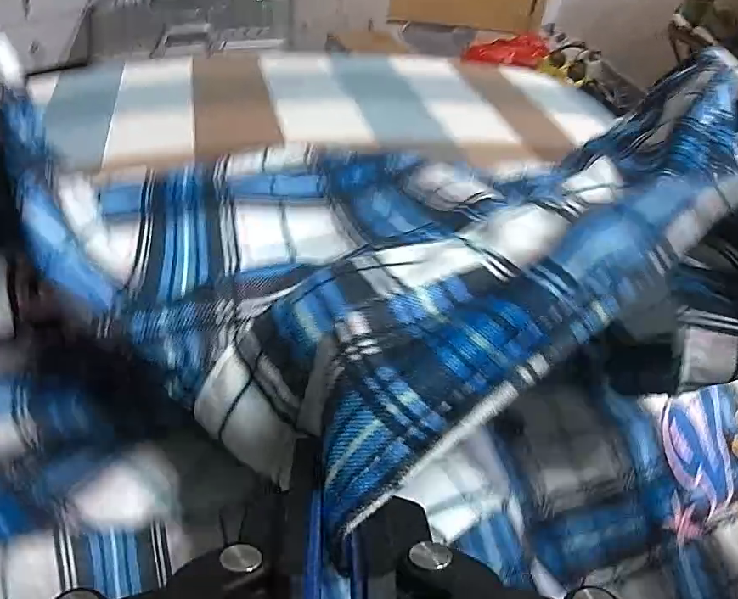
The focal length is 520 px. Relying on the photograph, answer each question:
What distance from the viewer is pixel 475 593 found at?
0.07 meters

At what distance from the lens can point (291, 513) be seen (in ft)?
0.29

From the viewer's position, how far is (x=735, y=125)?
5.24 inches

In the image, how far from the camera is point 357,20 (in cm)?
128.5

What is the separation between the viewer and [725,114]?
0.437 feet

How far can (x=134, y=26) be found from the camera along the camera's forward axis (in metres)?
0.94

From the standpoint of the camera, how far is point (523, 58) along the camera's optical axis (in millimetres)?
1505

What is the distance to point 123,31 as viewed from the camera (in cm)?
93.6

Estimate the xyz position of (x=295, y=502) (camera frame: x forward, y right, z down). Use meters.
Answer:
(0.090, -0.013, 0.037)

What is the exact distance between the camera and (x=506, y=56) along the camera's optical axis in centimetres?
151.9
